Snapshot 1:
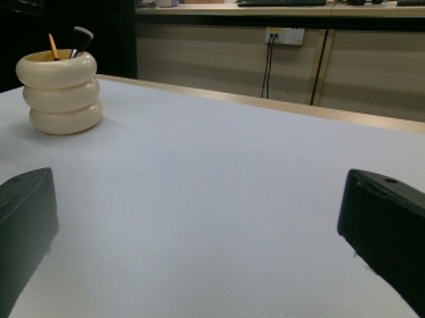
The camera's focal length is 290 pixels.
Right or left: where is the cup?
Left.

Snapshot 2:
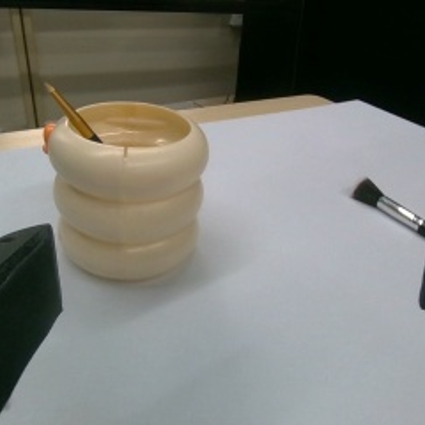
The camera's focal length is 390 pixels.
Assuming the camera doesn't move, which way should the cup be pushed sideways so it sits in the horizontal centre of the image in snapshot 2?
Right.

